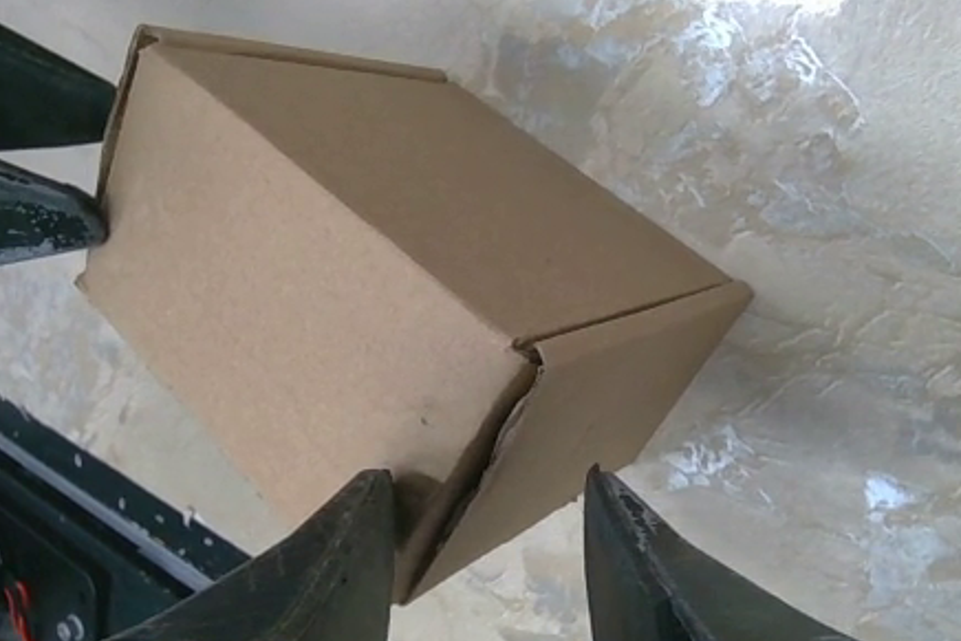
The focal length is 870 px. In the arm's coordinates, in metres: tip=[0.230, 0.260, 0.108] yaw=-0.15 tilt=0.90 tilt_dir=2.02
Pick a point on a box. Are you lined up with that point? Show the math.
Box: at (360, 272)
Going straight down, the gripper lands at: (489, 487)
Error right in the image ≈ -0.022 m
Error up in the image ≈ 0.036 m
Image right, in the arm's axes = (cos(yaw), sin(yaw)) = (cos(-0.15), sin(-0.15)) = (0.989, -0.149)
Image up, in the arm's axes = (-sin(yaw), cos(yaw)) = (0.149, 0.989)
Move = error right × image right + error up × image up = -0.022 × (0.989, -0.149) + 0.036 × (0.149, 0.989) = (-0.016, 0.039) m
New position = tip + move = (0.230, 0.260) + (-0.016, 0.039) = (0.214, 0.299) m
Distance to move = √((-0.016)² + 0.039²) = 0.042 m
Lined up (within 0.02 m)? 0.042 ≥ 0.02, so no
